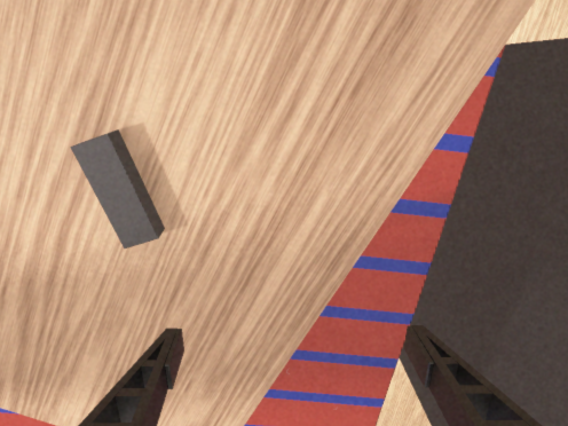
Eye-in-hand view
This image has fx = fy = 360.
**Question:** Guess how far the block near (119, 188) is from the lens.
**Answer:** 205 millimetres

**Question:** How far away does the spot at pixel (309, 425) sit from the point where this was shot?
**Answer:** 308 millimetres

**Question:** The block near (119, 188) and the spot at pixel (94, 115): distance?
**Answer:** 45 millimetres

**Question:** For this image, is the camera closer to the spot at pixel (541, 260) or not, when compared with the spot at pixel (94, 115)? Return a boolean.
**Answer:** false

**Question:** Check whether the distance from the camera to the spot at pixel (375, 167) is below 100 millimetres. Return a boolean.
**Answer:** false

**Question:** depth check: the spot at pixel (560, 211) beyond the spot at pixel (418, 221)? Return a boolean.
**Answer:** true

